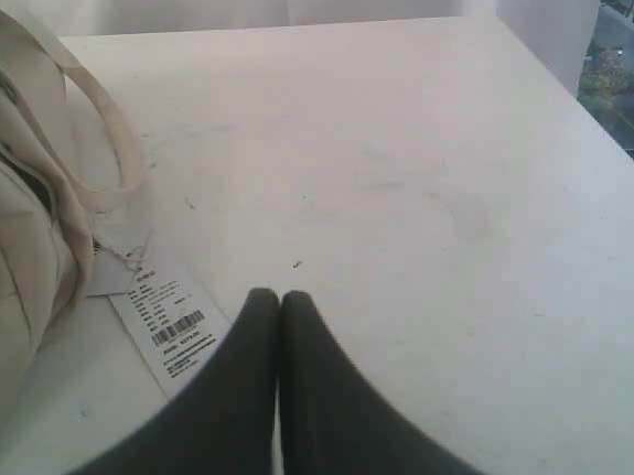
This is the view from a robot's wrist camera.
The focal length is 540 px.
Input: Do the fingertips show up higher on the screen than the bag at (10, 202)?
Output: No.
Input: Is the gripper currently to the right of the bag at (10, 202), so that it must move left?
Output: Yes
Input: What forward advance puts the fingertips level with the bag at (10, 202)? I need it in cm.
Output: Approximately 11.4 centimeters.
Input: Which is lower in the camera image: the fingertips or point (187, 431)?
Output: Point (187, 431) is lower in the camera image.
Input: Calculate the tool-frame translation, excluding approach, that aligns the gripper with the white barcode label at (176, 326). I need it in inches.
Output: Move 2.2 inches to the left and 4.3 inches down.
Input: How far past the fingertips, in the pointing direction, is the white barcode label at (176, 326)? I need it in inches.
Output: Around 6.3 inches to go.
